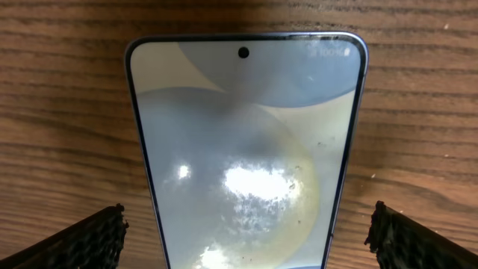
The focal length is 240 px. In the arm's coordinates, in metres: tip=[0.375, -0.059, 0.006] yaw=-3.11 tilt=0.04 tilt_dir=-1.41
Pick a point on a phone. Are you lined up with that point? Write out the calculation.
Phone: pixel (246, 98)
Where the gripper would land: (237, 210)
Error right in the image ≈ 0.003 m
Error up in the image ≈ 0.048 m
Image right, in the arm's axes = (cos(yaw), sin(yaw)) = (cos(-3.11), sin(-3.11)) = (-1.000, -0.032)
Image up, in the arm's axes = (-sin(yaw), cos(yaw)) = (0.032, -1.000)
Move = error right × image right + error up × image up = 0.003 × (-1.000, -0.032) + 0.048 × (0.032, -1.000) = (-0.001, -0.048) m
Target = tip + move = (0.375, -0.059) + (-0.001, -0.048) = (0.374, -0.107) m
Length of the move = √((-0.001)² + (-0.048)²) = 0.048 m
Lined up (within 0.02 m)? 0.048 ≥ 0.02, so no
